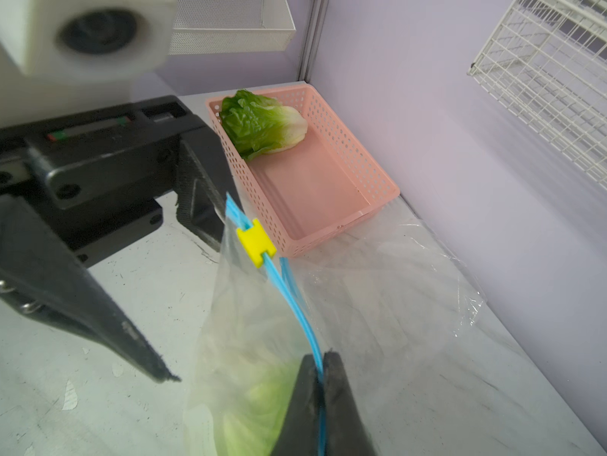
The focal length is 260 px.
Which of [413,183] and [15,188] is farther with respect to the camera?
[413,183]

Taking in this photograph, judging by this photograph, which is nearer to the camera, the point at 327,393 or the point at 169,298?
the point at 327,393

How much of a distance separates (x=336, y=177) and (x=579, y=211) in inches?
16.38

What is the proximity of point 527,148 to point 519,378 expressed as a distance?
37.4cm

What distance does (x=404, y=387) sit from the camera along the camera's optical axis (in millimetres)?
393

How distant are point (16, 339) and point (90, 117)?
376 millimetres

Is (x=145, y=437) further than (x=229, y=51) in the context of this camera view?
No

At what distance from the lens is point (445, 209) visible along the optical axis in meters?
0.542

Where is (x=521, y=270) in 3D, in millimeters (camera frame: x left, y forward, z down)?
(-405, 451, 74)

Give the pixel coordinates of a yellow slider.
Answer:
[256,243]

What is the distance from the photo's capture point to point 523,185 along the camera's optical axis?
40.6 cm

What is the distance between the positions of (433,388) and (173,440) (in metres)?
0.370

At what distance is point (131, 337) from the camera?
0.091 metres

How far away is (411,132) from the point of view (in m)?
0.550

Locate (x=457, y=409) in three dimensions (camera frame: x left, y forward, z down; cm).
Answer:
(-24.3, 39.2, 26.5)

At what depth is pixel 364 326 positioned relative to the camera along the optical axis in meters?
0.428

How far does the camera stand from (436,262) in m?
0.529

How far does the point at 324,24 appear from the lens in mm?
667
